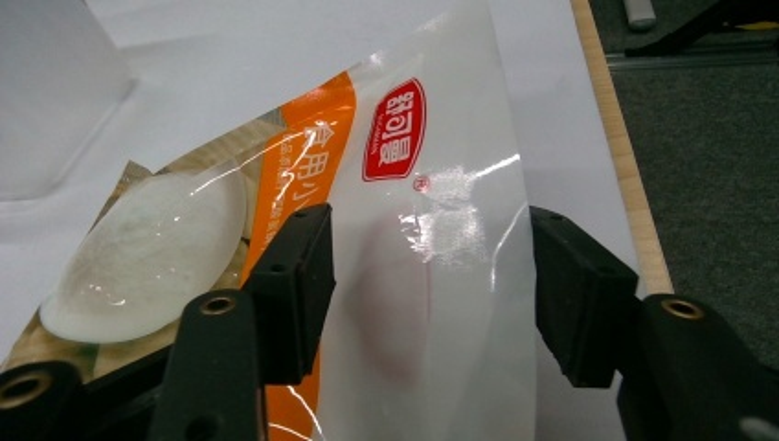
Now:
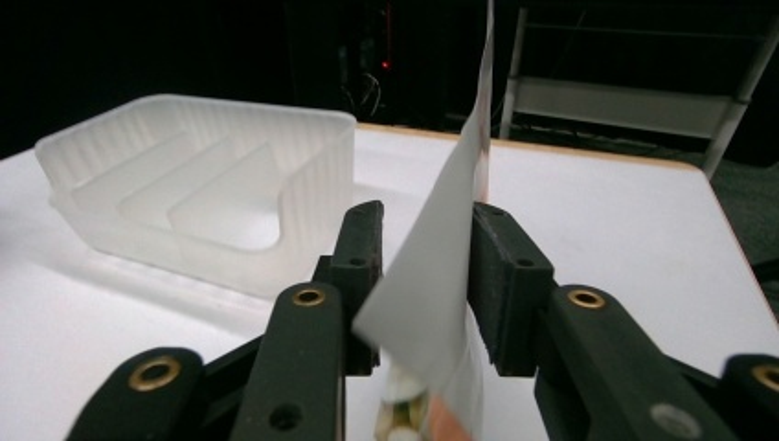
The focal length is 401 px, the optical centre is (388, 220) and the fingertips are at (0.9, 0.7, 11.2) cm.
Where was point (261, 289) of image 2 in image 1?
[17, 188]
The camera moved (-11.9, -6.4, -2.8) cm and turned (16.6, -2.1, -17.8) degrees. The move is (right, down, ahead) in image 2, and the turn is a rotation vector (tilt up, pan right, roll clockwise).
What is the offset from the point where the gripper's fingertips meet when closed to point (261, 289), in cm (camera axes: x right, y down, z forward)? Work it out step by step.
In image 1: (17, 188)
Lens distortion: small
With the camera's turn undone = (17, 188) rotated by (-16.6, 2.1, 17.8) degrees = (59, 197)
Shift in x = 59 - 261 = -202 px
Pixels from centre = 59 - 388 = -329 px
Depth = (focal length * move right - pixels from centre * move ahead) / shift = (401 * (-11.9) - (-329) * (-2.8)) / (-202) = (-4771.9 - 921.2) / (-202) = -5693.1 / (-202) = 28.2 cm
Right of the camera = (x - centre x) * depth / focal length = (261 - 388) * 28.2 / 401 = -8.9 cm
Down from the camera = (y - centre y) * depth / focal length = (289 - 220) * 28.2 / 401 = 4.9 cm
Offset = (right, down, depth) - fingertips = (-8.9, 4.9, 28.2) - (0.9, 0.7, 11.2) = (-9.8, 4.2, 17.0) cm
If I closed now, would that point be between the fingertips? no
